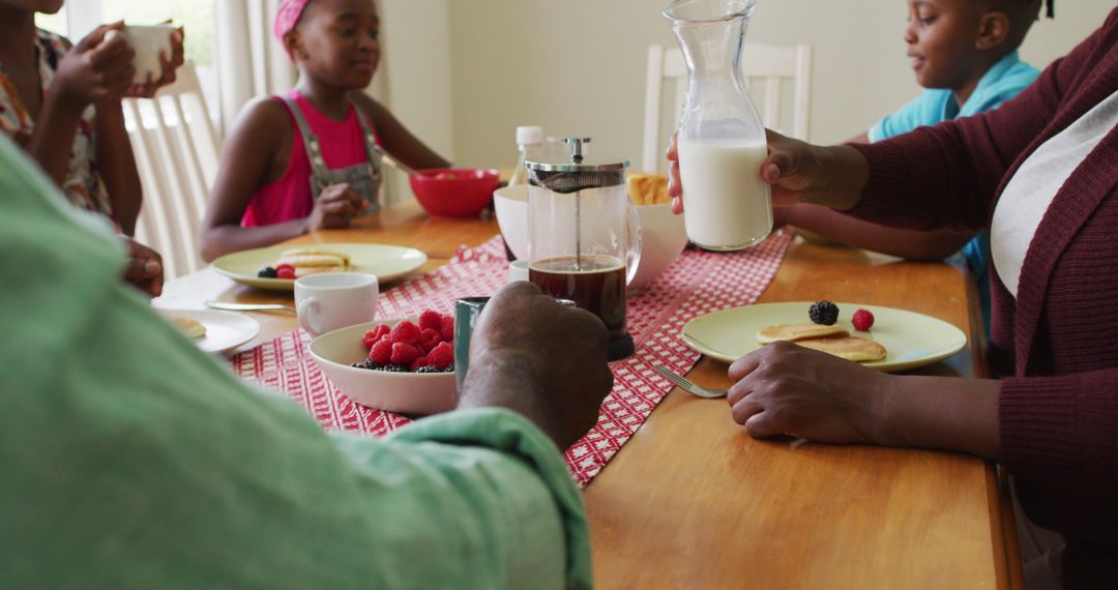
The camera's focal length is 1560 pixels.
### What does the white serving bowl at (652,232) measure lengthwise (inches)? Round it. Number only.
8

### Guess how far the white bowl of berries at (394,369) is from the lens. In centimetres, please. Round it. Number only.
134

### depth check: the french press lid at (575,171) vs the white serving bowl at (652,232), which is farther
white serving bowl

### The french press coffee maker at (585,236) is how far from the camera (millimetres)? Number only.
1562

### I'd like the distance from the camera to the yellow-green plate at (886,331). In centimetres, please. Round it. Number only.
155

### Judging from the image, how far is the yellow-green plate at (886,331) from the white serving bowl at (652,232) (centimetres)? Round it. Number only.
31

